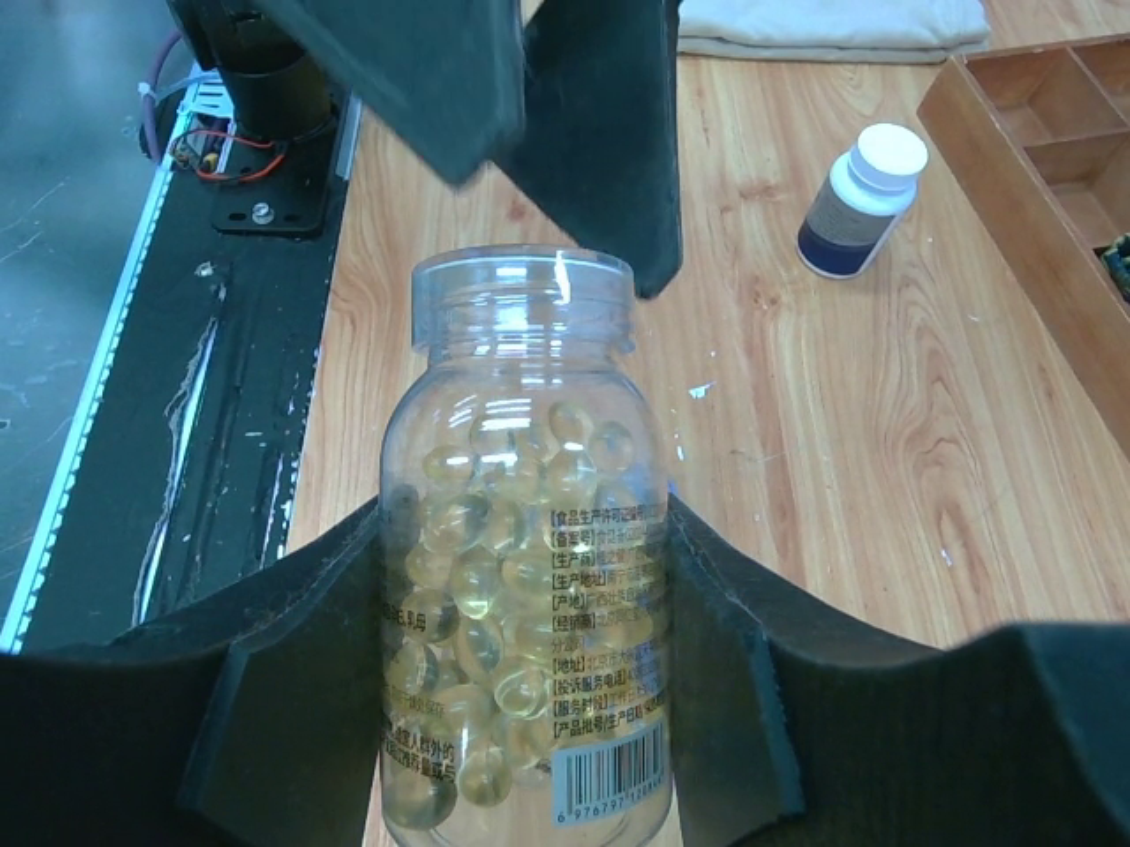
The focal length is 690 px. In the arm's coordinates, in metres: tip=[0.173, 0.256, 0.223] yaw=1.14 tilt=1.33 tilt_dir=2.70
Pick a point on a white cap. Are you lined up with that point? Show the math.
White cap: at (888, 159)
Spot straight below the gripper: (530, 509)
Gap right in the image ≈ 0.195 m
Gap up in the image ≈ 0.245 m
Image right, in the arm's axes = (cos(yaw), sin(yaw)) = (cos(1.14), sin(1.14)) = (0.418, 0.909)
Image up, in the arm's axes = (-sin(yaw), cos(yaw)) = (-0.909, 0.418)
Move = gap right × image right + gap up × image up = 0.195 × (0.418, 0.909) + 0.245 × (-0.909, 0.418) = (-0.141, 0.280) m
Goal = tip + move = (0.173, 0.256) + (-0.141, 0.280) = (0.032, 0.536) m
Distance to move = √((-0.141)² + 0.280²) = 0.313 m
Lined up (within 0.02 m)? 0.313 ≥ 0.02, so no
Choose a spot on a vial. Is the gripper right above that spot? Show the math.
Vial: at (869, 193)
Spot straight below the gripper: (530, 509)
Gap right in the image ≈ 0.191 m
Gap up in the image ≈ 0.238 m
Image right, in the arm's axes = (cos(yaw), sin(yaw)) = (cos(1.14), sin(1.14)) = (0.418, 0.909)
Image up, in the arm's axes = (-sin(yaw), cos(yaw)) = (-0.909, 0.418)
Move = gap right × image right + gap up × image up = 0.191 × (0.418, 0.909) + 0.238 × (-0.909, 0.418) = (-0.137, 0.273) m
Goal = tip + move = (0.173, 0.256) + (-0.137, 0.273) = (0.036, 0.529) m
Distance to move = √((-0.137)² + 0.273²) = 0.305 m
Lined up (within 0.02 m)? 0.305 ≥ 0.02, so no
